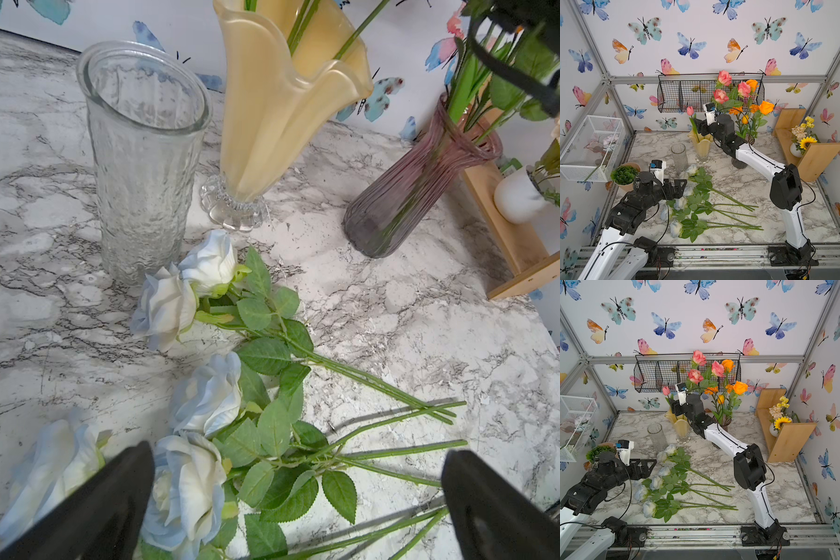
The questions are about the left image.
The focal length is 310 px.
**How far must the arm move sideways so the gripper is aligned with the purple vase at pixel (x=412, y=194), in cm?**
15.1 to the right

**How far in the gripper's pointing direction does the purple vase at pixel (x=412, y=194) lie beyond the fingertips, in cm? Leave out the unit.**
35.2

**What advance is still needed to bring the fingertips level with the white-blue roses at pixel (x=205, y=395), in cm? Leave out the unit.**
12.8

**Operator question: is the white-blue roses at pixel (x=205, y=395) to the gripper's left in this view? Write 1 for yes and 0 for no.**
1

**How much higher or lower than the tool line is the purple vase at pixel (x=412, y=194), as seen by the wrist camera, in cm?**
0.2 up

